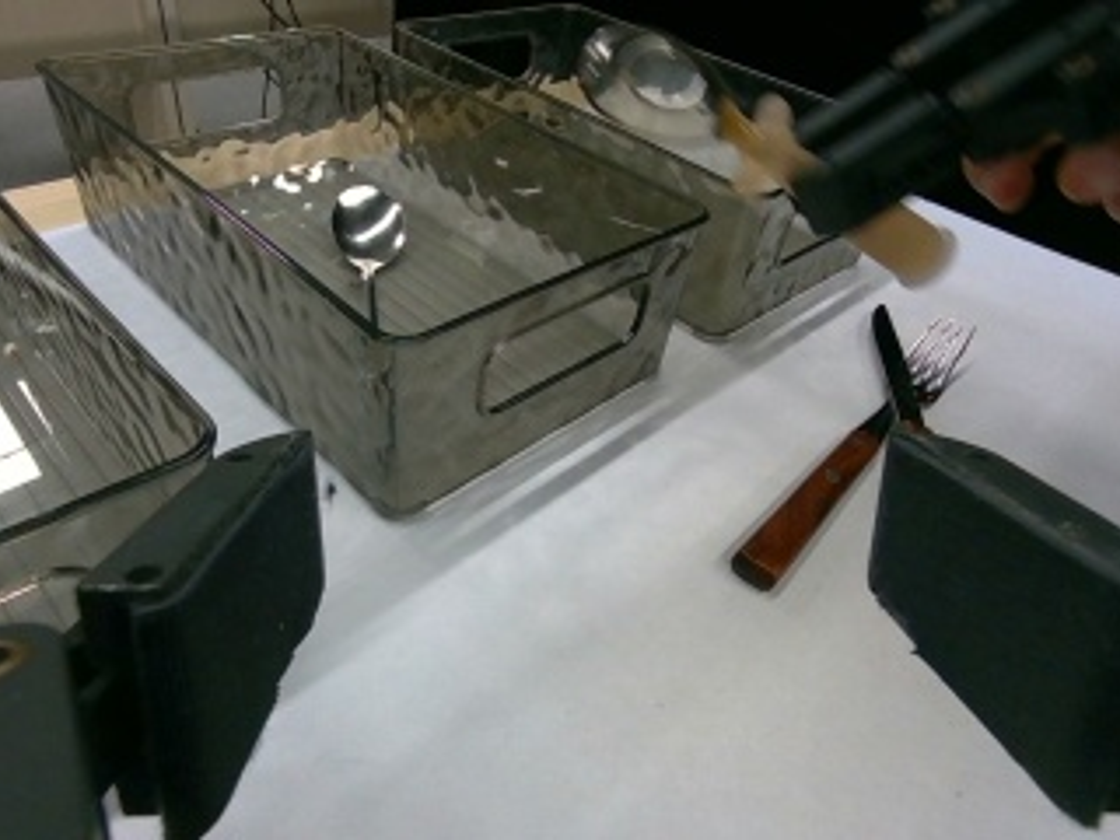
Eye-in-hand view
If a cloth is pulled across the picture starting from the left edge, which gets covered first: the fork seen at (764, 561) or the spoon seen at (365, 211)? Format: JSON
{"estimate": "the spoon"}
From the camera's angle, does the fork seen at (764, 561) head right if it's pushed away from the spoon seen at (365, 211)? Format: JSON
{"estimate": "yes"}
